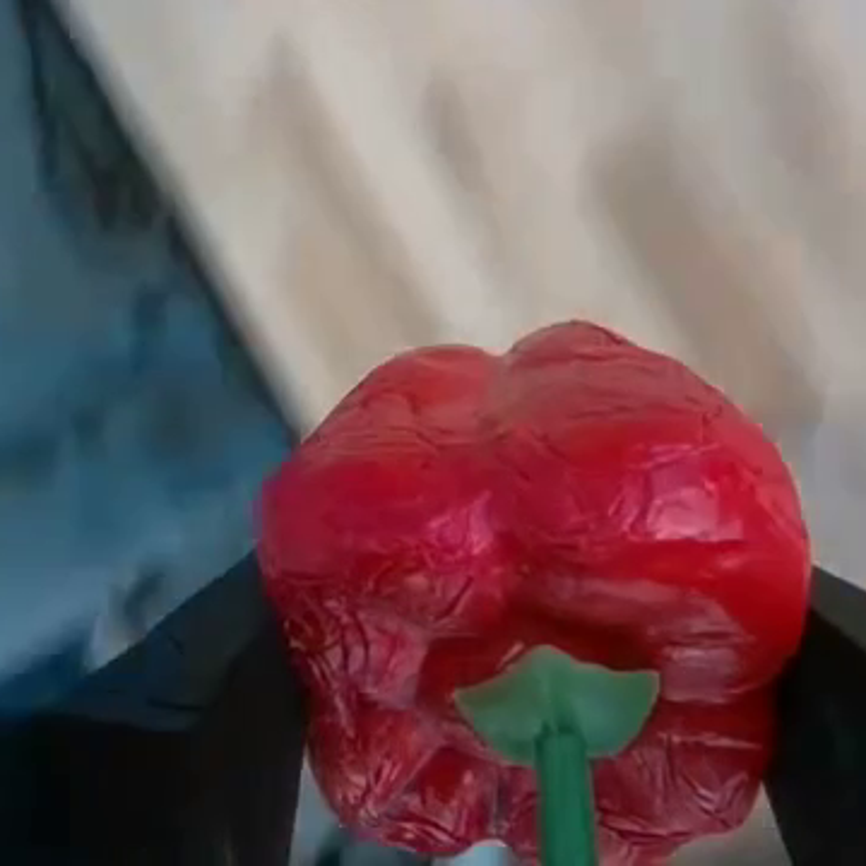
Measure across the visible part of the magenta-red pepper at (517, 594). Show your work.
Actual span ≈ 5.4 cm
Edges: (268, 594), (807, 594)
Span in pixels = 807 − 268 = 539 px
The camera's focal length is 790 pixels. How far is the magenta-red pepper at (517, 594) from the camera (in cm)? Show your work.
Distance from the camera = focal length × actual span / span in pixels = 790 × 5.4 / 539 = 7.9 cm
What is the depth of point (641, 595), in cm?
7.3
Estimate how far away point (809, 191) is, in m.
0.277
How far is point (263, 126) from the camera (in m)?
0.363
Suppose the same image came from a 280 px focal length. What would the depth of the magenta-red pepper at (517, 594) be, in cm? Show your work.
Distance from the camera = focal length × actual span / span in pixels = 280 × 5.4 / 539 = 2.8 cm
